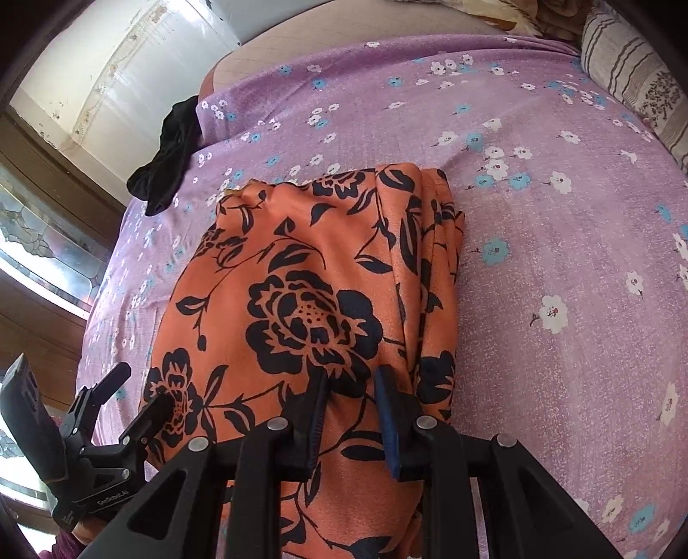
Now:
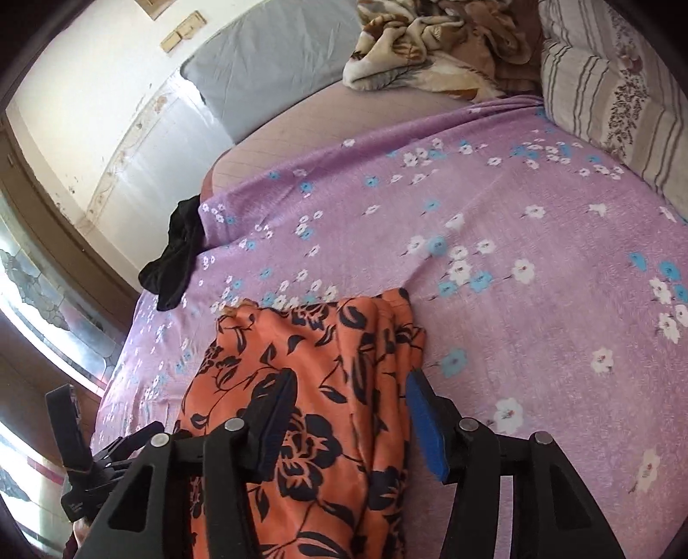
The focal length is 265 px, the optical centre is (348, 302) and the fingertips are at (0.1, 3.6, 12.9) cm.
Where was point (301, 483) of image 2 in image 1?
[341, 373]
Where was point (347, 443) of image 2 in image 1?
[392, 323]
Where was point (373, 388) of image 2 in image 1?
[422, 258]
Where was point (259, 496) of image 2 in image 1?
[283, 395]
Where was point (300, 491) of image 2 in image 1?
[343, 384]
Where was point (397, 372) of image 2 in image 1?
[447, 245]
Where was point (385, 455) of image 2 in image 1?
[440, 337]
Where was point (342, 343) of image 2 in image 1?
[385, 204]
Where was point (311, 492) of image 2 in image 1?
[357, 387]
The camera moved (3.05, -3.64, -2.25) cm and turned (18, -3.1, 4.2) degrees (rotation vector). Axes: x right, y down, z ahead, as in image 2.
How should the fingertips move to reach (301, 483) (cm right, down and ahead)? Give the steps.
Same point in image 1: (341, 373)
Lens distortion: too large to triangulate
Depth ≈ 12.7 cm
Right of the camera ≈ -2.8 cm
Down from the camera ≈ 10.5 cm
From the fingertips = (right, down, depth) − fingertips = (-2.8, 10.5, 12.7) − (0.1, 3.6, 12.9) = (-2.9, 6.9, -0.2) cm
Between the fingers? no
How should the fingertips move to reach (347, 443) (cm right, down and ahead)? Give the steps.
Same point in image 1: (392, 323)
Lens distortion: large, but it mostly cancels out here
With the camera's turn undone = (392, 323) rotated by (-18, 3.1, -4.2) degrees = (416, 408)
Parallax in x = 416 − 347 = 69 px
Pixels from centre = 416 − 348 = 68 px
Depth = (focal length × move right − pixels from centre × move ahead) ÷ parallax = (265 × 3.05 − 68 × (-2.25)) ÷ 69 = (808.25 − (-153)) ÷ 69 = 961.25 ÷ 69 = 13.9 cm
Right of the camera ≈ -0.1 cm
Down from the camera ≈ 8.2 cm
From the fingertips = (right, down, depth) − fingertips = (-0.1, 8.2, 13.9) − (0.1, 3.6, 12.9) = (-0.2, 4.6, 1.0) cm
Between the fingers? no
